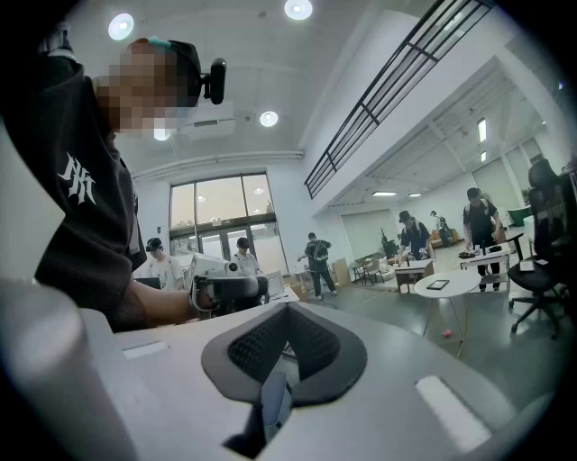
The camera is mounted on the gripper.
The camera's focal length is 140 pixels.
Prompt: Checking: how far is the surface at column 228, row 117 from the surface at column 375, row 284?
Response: 6.34 m.

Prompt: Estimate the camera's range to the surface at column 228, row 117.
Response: 3.00 m.

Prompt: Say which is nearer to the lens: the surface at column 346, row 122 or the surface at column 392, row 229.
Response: The surface at column 346, row 122.

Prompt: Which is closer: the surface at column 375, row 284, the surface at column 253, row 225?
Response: The surface at column 375, row 284.

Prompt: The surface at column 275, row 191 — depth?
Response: 4.57 m.

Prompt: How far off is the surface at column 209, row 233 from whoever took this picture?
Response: 3.93 m.

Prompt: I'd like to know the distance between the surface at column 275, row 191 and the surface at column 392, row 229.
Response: 5.59 m.

